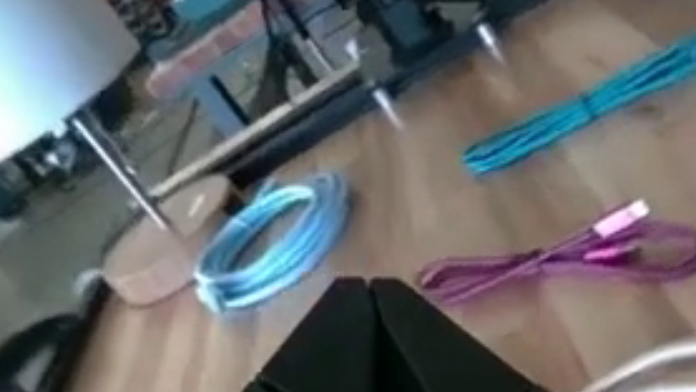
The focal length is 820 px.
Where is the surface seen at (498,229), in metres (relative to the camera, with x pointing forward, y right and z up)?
(0.467, 0.085, -0.019)

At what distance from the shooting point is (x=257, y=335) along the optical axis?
1.753ft

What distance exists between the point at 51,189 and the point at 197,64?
3.37 metres

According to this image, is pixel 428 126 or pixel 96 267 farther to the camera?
pixel 96 267

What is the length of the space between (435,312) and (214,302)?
0.50 meters

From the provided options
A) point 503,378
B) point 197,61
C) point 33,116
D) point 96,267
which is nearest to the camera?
point 503,378

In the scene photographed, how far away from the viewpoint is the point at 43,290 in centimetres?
411.6

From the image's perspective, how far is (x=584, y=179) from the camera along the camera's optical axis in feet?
1.50

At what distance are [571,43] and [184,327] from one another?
0.36 m

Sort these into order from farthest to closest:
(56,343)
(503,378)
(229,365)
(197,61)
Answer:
(197,61) → (56,343) → (229,365) → (503,378)

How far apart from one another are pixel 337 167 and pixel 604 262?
13.26 inches

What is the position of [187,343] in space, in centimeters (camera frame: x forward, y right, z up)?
(58.5, -11.7, -10.6)

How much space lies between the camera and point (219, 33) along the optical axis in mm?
1903

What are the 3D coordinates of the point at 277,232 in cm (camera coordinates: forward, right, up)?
(64.9, -5.7, -2.9)

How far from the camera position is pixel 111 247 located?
0.80m

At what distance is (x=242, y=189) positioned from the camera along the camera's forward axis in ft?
2.59

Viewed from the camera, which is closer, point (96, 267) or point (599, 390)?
point (599, 390)

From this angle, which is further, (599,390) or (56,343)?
(56,343)

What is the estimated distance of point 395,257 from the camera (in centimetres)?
51.0

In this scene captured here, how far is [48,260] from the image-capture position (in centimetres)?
440.9

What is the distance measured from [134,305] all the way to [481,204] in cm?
34.4

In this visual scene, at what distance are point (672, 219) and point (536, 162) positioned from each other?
0.12 m

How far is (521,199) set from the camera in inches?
18.89
